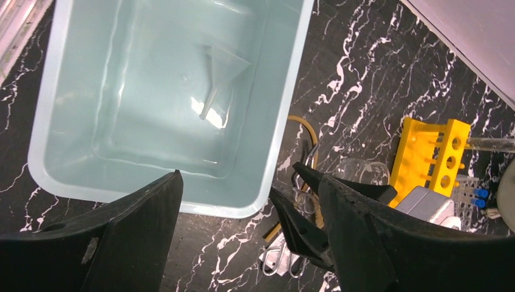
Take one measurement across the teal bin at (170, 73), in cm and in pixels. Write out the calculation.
Physical size ~ 21.2 cm
Opposite edges: (41, 80), (287, 111)
Size in pixels = sqrt((287 - 41)**2 + (111 - 80)**2) = 248 px
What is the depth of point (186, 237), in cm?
40.0
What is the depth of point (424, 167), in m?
0.500
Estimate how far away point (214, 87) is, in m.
0.383
